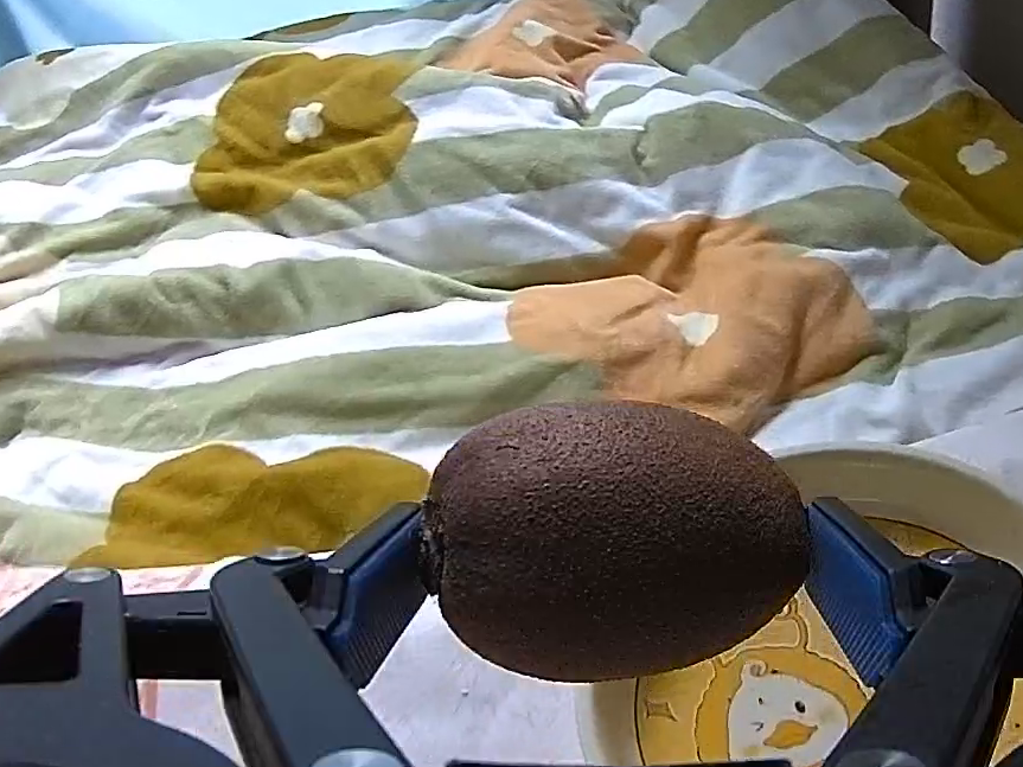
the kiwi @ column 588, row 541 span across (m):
0.060
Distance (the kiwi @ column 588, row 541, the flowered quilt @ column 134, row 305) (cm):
72.6
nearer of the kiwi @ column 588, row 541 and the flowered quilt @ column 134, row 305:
kiwi
